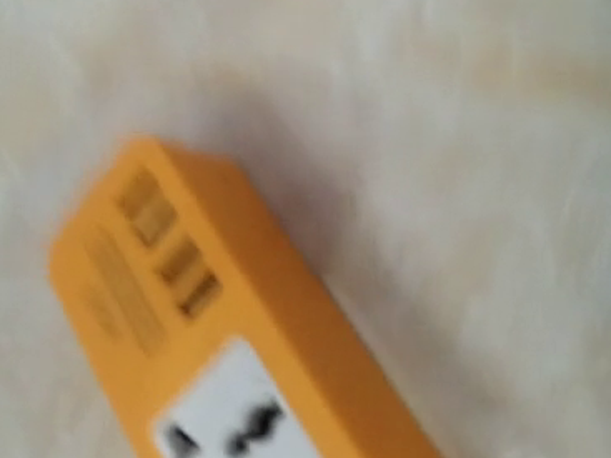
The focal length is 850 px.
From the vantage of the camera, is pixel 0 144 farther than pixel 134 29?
Yes

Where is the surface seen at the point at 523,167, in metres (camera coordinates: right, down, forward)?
(0.047, -0.013, 0.180)

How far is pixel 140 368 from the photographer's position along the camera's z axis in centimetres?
19.0

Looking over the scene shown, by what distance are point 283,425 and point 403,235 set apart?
5.3cm

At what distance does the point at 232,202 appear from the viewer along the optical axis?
0.200 meters

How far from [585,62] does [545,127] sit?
16 mm

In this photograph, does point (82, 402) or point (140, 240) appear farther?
point (82, 402)

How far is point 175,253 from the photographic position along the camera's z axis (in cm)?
18.9

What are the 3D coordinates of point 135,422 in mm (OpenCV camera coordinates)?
(-39, 44, 189)

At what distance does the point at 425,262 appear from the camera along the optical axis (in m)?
0.189

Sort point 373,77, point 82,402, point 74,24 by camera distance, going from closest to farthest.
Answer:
point 373,77 → point 82,402 → point 74,24

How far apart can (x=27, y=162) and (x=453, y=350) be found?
0.534 feet

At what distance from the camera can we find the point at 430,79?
0.641ft

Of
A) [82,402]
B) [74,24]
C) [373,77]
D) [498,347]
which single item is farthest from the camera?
[74,24]

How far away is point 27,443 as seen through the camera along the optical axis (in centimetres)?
25.4

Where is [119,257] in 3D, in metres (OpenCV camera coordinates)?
(-0.044, 0.007, 0.198)

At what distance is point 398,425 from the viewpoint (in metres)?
0.176

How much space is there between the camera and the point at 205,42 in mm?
238

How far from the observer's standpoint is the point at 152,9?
0.252m

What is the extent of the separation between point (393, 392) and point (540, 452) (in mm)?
35

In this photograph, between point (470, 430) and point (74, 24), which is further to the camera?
point (74, 24)

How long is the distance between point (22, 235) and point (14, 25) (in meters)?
0.080

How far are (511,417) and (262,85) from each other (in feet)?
0.352
